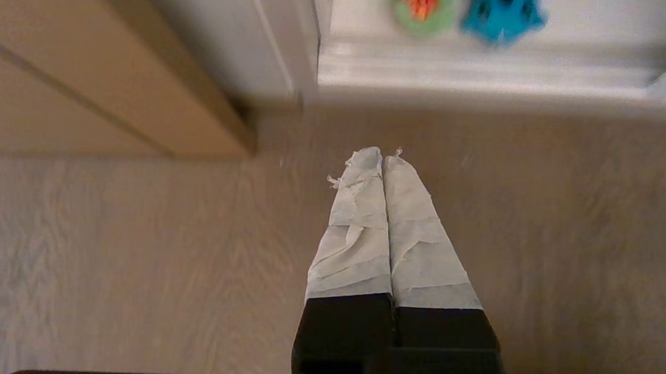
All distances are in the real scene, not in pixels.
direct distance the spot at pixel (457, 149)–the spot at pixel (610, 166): 30 cm
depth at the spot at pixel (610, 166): 75 cm
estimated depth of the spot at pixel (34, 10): 32 cm
